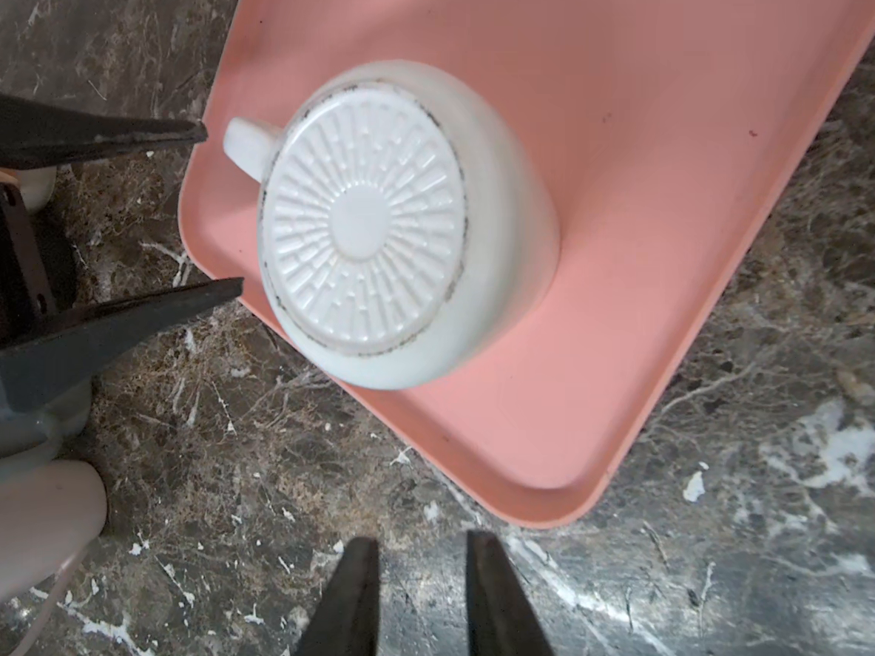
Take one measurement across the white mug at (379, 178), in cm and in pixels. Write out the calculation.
Physical span ≈ 8.5 cm
Opposite edges: (337, 77), (457, 365)
Apparent span = √((457 - 337)² + (365 - 77)²) = 312 px
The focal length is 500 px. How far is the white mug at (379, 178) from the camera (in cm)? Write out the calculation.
Depth = focal length × physical span / apparent span = 500 × 8.5 / 312 = 13.6 cm
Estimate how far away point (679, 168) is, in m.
0.182
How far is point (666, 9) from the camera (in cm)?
18.4
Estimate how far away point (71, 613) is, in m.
0.380
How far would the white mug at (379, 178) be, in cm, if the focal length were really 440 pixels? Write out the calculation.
Depth = focal length × physical span / apparent span = 440 × 8.5 / 312 = 12.0 cm
